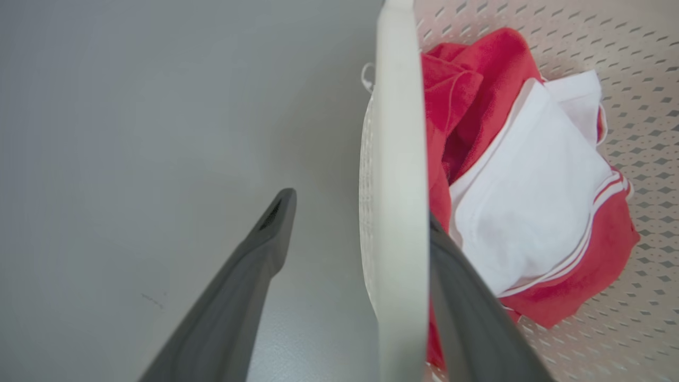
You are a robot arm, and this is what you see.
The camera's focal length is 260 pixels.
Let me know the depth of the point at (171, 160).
About 20.0cm
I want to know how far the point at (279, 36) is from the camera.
About 21.5cm
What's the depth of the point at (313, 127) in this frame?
About 21.6cm
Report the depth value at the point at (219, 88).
About 20.8cm
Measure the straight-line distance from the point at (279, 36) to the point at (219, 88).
About 6.7cm
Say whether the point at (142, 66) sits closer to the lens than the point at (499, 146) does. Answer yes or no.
No
